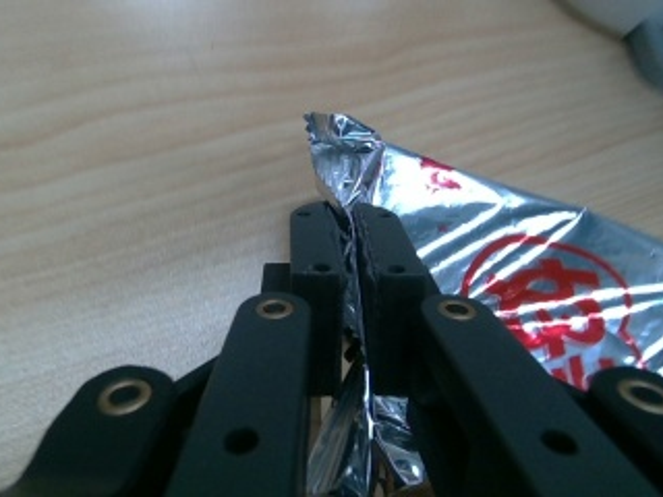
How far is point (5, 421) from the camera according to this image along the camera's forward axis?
9.5 cm

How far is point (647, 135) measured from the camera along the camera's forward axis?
0.667 ft

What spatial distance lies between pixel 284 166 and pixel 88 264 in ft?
0.218

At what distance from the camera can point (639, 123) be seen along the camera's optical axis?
0.206 meters

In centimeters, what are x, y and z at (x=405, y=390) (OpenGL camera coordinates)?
(1.4, -2.7, -8.6)

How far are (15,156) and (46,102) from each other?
0.023m

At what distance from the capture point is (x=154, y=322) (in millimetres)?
113

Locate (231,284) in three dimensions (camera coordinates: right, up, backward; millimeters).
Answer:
(-28, -10, -123)

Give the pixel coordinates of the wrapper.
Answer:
(545,270)

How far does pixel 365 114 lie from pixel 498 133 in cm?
5.5

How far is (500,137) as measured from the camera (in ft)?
0.589

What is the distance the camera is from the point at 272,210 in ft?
0.454

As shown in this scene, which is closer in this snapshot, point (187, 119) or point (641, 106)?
point (187, 119)

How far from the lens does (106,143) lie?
0.136 m

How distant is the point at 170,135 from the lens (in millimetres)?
144

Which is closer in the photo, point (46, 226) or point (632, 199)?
point (46, 226)

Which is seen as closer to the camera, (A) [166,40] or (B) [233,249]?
(B) [233,249]

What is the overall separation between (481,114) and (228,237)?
0.117 m
